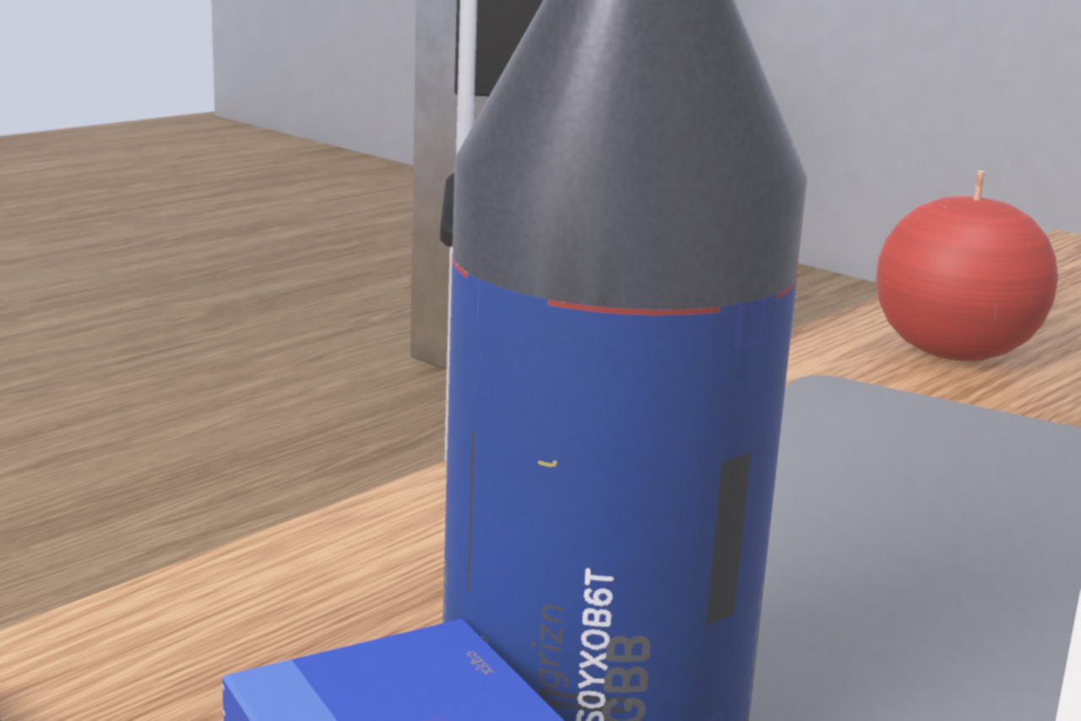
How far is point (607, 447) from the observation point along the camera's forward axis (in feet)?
0.77

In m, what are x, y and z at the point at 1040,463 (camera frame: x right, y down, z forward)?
(0.151, 0.031, 0.437)

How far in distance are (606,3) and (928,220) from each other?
309 mm

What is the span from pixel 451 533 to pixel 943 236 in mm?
295

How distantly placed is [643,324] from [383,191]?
4.21 meters

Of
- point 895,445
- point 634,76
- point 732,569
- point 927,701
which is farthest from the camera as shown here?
point 895,445

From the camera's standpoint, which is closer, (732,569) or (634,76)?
(634,76)

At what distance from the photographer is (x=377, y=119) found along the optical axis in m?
4.83

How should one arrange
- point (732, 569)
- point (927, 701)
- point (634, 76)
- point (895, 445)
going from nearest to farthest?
point (634, 76)
point (732, 569)
point (927, 701)
point (895, 445)

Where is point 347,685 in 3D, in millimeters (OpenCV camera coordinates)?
(-32, 53, 236)

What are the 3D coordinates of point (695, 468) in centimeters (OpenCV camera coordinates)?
(2.6, 1.8, 23.8)

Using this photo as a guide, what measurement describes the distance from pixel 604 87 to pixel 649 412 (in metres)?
0.05

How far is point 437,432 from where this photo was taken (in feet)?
8.46

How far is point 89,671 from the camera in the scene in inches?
12.02

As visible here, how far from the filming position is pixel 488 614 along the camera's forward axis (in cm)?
25.4

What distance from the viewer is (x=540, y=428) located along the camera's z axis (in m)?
0.24

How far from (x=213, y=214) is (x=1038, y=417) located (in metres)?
3.71

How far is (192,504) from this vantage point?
7.399 ft

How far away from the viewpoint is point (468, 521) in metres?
0.25

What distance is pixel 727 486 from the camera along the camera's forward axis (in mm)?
243

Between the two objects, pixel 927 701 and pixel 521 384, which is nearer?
pixel 521 384

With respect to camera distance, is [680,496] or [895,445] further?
[895,445]
